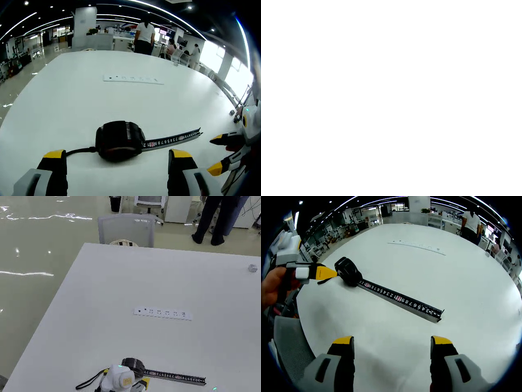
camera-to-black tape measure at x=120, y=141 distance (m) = 0.122
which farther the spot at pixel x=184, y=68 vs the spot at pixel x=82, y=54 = spot at pixel x=184, y=68
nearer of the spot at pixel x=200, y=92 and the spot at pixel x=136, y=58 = spot at pixel x=200, y=92
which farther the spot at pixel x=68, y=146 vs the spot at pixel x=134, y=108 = spot at pixel x=134, y=108
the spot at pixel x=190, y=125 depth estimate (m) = 0.284
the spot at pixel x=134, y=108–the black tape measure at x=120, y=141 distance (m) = 0.173
